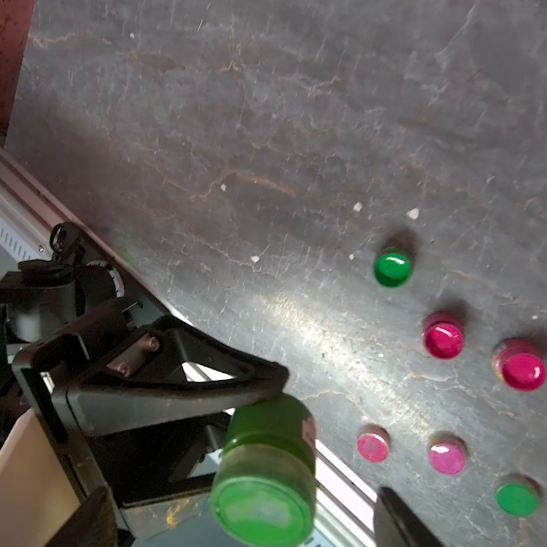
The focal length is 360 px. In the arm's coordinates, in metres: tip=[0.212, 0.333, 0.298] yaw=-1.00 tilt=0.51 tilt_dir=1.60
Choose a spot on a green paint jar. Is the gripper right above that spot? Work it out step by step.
Green paint jar: pixel (265, 480)
Going straight down, the gripper lands at: (266, 483)
Offset right in the picture ≈ 0.000 m
Offset up in the picture ≈ 0.001 m
Picture right, in the arm's axes = (cos(yaw), sin(yaw)) = (cos(-1.00), sin(-1.00)) = (0.540, -0.841)
Picture up, in the arm's axes = (-sin(yaw), cos(yaw)) = (0.841, 0.540)
Move = offset right · picture right + offset up · picture up = 0.000 · (0.540, -0.841) + 0.001 · (0.841, 0.540) = (0.001, 0.001) m
Target = tip + move = (0.212, 0.333) + (0.001, 0.001) = (0.213, 0.334) m
Distance to move = √(0.001² + 0.001²) = 0.001 m
Lined up (within 0.02 m)? 0.001 < 0.02, so yes
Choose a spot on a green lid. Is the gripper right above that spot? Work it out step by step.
Green lid: pixel (392, 267)
Going straight down, the gripper lands at: (266, 483)
Offset right in the picture ≈ 0.014 m
Offset up in the picture ≈ 0.039 m
Picture right, in the arm's axes = (cos(yaw), sin(yaw)) = (cos(-1.00), sin(-1.00)) = (0.540, -0.841)
Picture up, in the arm's axes = (-sin(yaw), cos(yaw)) = (0.841, 0.540)
Move = offset right · picture right + offset up · picture up = 0.014 · (0.540, -0.841) + 0.039 · (0.841, 0.540) = (0.040, 0.009) m
Target = tip + move = (0.212, 0.333) + (0.040, 0.009) = (0.252, 0.342) m
Distance to move = √(0.040² + 0.009²) = 0.041 m
Lined up (within 0.02 m)? 0.041 ≥ 0.02, so no
